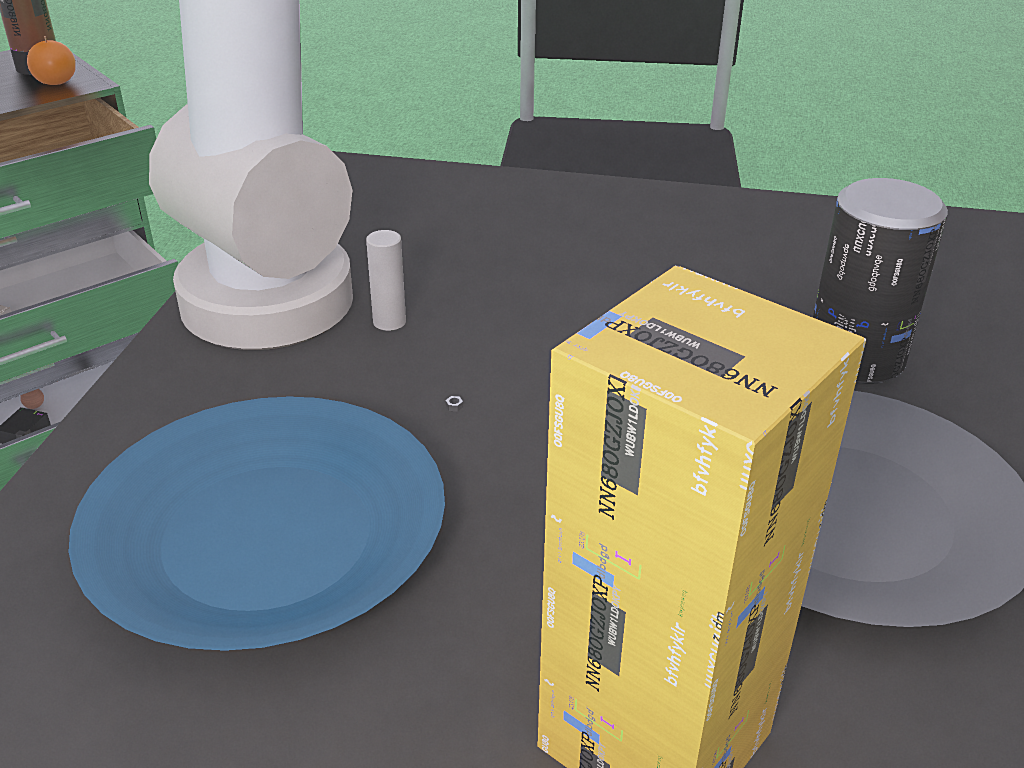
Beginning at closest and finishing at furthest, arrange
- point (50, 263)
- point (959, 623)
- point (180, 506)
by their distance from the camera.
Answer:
point (959, 623) → point (180, 506) → point (50, 263)

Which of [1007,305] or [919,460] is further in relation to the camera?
[1007,305]

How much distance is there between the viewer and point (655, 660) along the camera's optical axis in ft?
1.288

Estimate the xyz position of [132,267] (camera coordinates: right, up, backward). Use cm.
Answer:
(-72.8, 22.4, -203.9)

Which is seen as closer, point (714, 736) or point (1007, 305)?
point (714, 736)

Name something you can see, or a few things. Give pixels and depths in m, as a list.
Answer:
- box [683, 520]: 0.348 m
- can [880, 269]: 0.654 m

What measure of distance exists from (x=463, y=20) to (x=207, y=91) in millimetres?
3683

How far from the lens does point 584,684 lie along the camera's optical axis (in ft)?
1.415

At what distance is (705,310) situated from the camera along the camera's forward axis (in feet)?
1.220

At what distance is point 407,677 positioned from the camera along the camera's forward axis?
51.1 centimetres

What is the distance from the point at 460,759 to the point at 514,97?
10.508ft

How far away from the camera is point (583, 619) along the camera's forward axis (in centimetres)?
41.1

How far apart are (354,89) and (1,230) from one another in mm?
2074

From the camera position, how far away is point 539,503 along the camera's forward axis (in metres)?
0.612

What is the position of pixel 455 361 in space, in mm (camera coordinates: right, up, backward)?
(-39, 15, -727)

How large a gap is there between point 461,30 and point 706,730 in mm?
3930

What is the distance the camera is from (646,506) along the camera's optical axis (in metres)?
0.357

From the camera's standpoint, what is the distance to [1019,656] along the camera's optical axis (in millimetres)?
524
